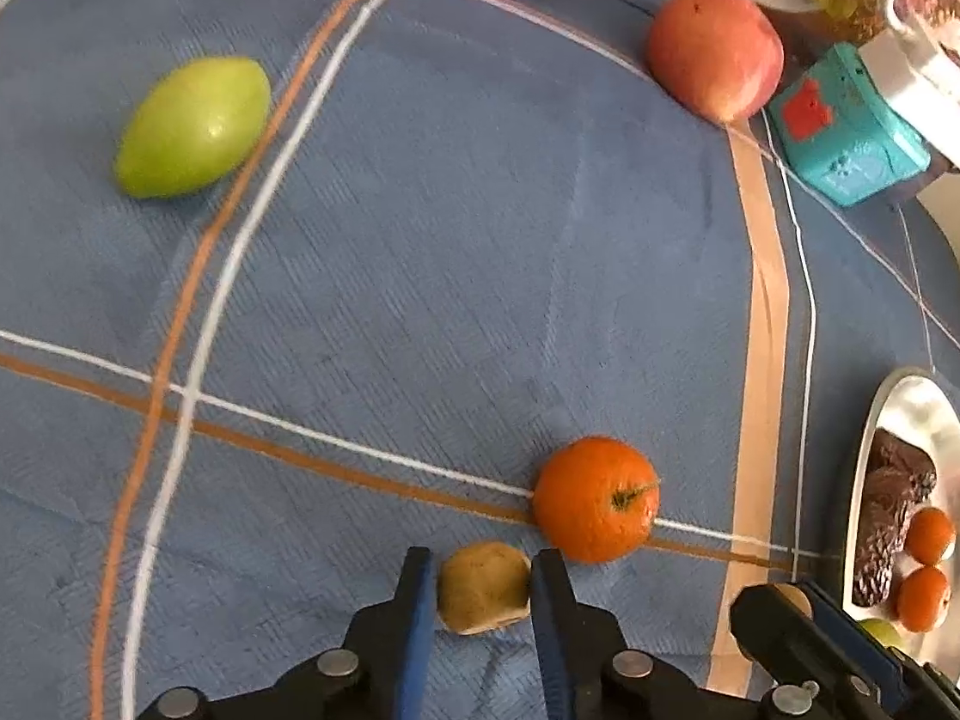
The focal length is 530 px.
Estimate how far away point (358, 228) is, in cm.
14.8
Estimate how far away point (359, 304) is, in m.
0.144
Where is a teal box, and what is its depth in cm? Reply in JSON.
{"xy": [847, 146], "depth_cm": 21.7}
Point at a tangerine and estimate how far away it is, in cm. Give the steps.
Location: (595, 503)
Edges: (574, 559), (617, 439)
Size in pixels = sqrt((617 - 574)^2 + (559 - 439)^2) = 127 px
Actual size: about 3.4 cm
Depth = focal length * actual size / size in pixels = 530 * 3.4 / 127 = 14.2 cm
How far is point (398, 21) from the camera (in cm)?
16.7
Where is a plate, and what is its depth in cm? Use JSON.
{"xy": [909, 405], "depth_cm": 22.4}
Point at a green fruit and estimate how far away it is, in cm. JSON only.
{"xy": [198, 123], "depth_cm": 11.0}
